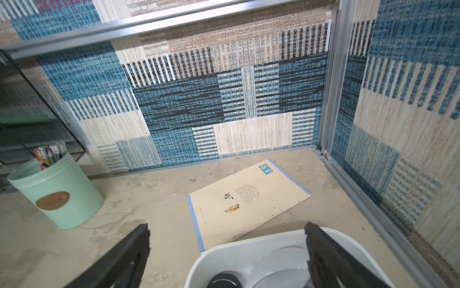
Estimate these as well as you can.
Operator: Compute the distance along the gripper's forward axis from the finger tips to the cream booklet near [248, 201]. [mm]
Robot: about 225 mm
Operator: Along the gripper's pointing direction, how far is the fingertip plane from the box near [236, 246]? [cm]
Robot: about 9.8 cm
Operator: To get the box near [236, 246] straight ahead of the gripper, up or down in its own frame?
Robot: down
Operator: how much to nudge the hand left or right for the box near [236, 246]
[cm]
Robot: right: 1.4 cm
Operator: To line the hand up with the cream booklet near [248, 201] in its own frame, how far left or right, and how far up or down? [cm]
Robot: right: 4.9 cm / down: 20.3 cm
